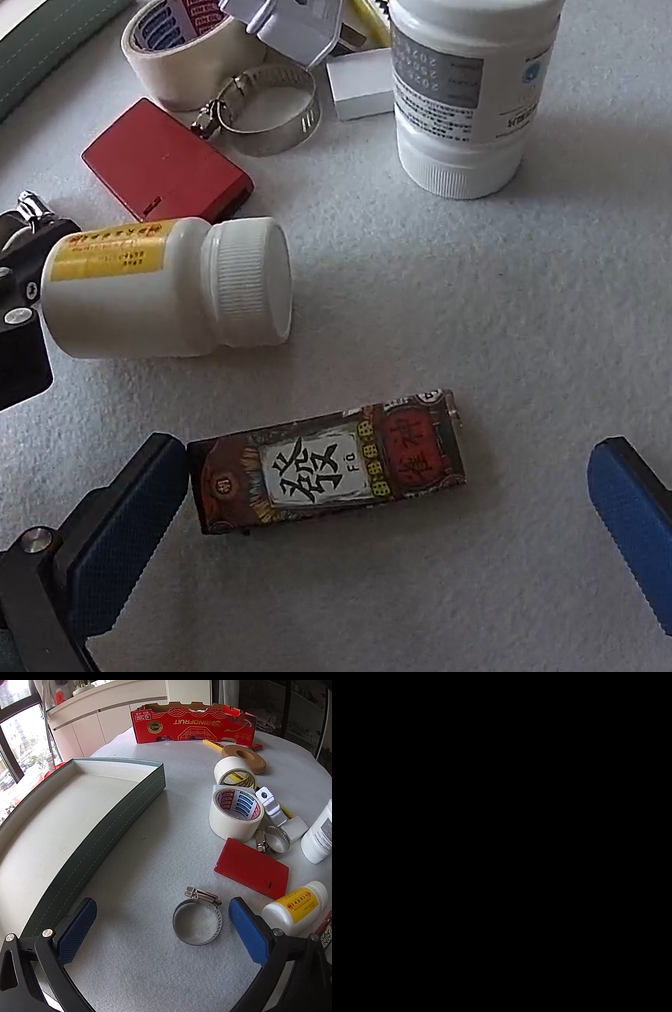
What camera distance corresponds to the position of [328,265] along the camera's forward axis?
13.5cm

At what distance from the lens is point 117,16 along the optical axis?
0.656 ft

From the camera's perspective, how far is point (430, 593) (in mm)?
106

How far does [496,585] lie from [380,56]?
165 millimetres

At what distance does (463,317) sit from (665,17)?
187 millimetres

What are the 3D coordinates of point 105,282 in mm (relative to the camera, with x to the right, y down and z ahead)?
(-54, -12, 104)

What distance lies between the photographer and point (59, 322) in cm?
10.7

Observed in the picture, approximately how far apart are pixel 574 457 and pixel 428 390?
4.2 centimetres

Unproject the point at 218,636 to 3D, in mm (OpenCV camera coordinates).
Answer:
(-34, 81, 109)

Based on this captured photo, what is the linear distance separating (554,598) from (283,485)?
7.4 centimetres

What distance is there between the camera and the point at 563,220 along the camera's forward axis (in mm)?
128

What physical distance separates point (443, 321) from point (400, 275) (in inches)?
0.70

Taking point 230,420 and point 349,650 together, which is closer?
point 349,650

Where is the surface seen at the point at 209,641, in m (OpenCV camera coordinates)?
(-0.036, 0.083, 0.109)

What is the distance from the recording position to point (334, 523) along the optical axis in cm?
11.4

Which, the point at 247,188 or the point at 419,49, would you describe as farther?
the point at 247,188

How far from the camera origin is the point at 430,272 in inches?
5.12

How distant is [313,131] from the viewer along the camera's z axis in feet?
0.493

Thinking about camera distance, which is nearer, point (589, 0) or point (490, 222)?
point (490, 222)

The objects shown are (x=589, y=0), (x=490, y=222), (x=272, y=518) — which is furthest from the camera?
(x=589, y=0)

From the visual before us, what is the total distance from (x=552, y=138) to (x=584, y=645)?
0.505 ft

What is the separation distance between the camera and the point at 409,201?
13.8 centimetres

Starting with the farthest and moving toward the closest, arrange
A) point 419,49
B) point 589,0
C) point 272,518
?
point 589,0, point 272,518, point 419,49
